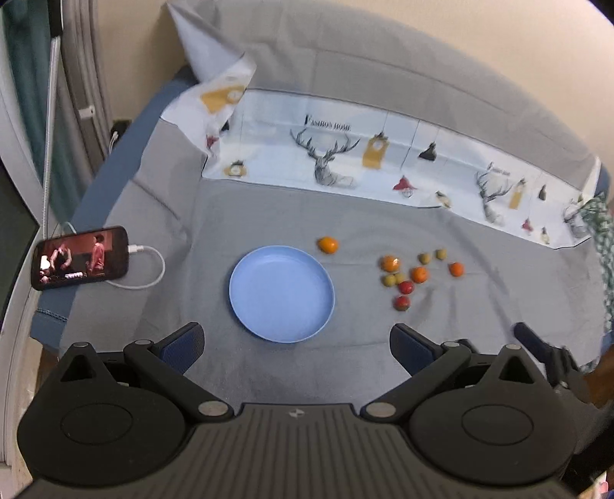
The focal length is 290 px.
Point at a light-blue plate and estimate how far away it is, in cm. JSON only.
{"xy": [282, 293], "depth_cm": 51.3}
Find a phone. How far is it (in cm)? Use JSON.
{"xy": [94, 255], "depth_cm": 29.9}
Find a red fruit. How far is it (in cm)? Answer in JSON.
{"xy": [406, 286], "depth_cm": 56.7}
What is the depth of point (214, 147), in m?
0.627
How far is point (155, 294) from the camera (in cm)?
36.0
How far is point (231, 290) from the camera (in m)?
0.475
